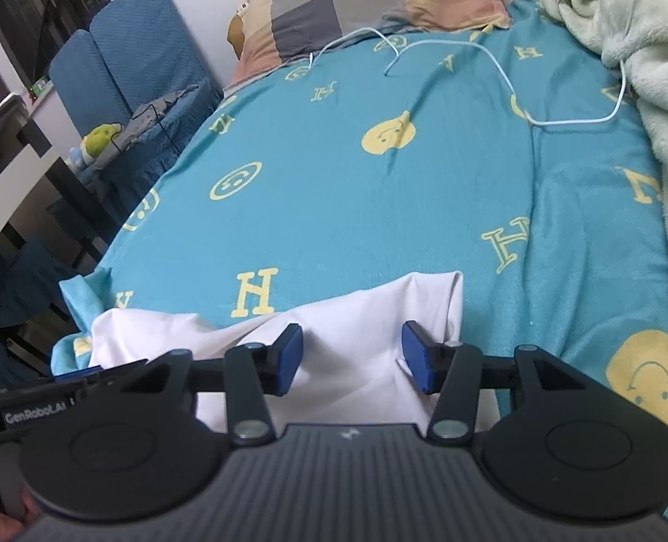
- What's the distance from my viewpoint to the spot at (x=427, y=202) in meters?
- About 0.269 m
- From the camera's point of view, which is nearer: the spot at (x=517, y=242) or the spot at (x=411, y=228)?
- The spot at (x=517, y=242)
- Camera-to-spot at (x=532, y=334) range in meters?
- About 0.170 m
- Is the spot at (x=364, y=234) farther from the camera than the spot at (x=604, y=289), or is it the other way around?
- The spot at (x=364, y=234)
